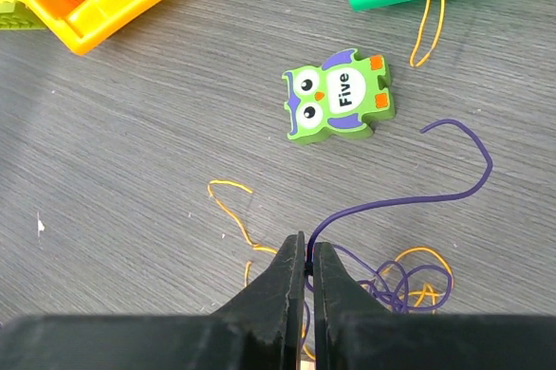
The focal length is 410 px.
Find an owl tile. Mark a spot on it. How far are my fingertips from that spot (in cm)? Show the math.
Where the fingertips would meet: at (308, 248), depth: about 14.9 cm
Owl tile: at (341, 99), depth: about 25.9 cm
Ahead = object depth - fingertip depth = 25.9 - 14.9 = 11.0 cm
Right of the fingertips: about 1.8 cm
Down from the fingertips: about -8.2 cm
Distance = sqrt(ahead^2 + right^2 + down^2) = sqrt(11.0^2 + 1.8^2 + (-8.2)^2) = 13.8 cm
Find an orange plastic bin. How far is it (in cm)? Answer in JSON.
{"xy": [84, 4], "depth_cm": 31.7}
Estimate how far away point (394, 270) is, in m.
0.254
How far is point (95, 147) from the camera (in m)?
0.357
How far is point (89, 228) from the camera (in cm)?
34.9
